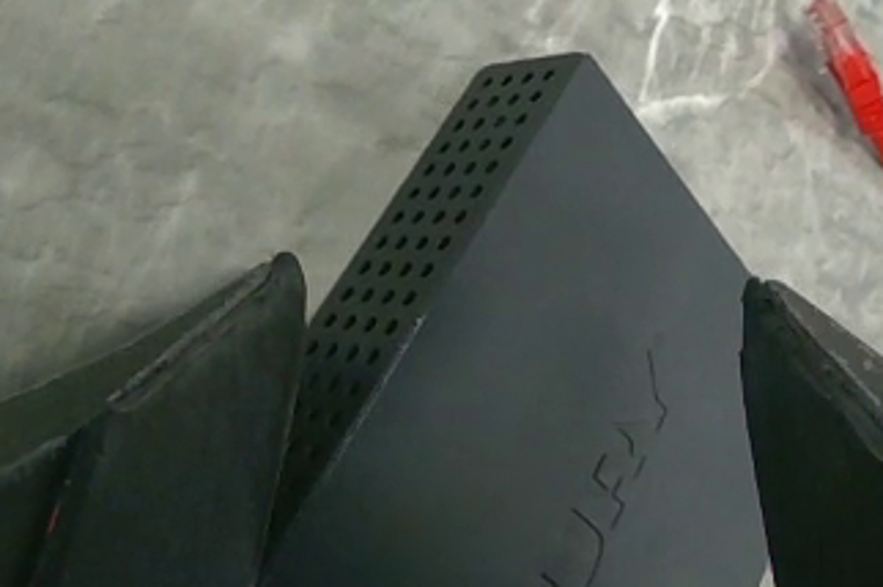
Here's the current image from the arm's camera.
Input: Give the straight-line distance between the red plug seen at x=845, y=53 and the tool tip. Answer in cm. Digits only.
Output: 15.9
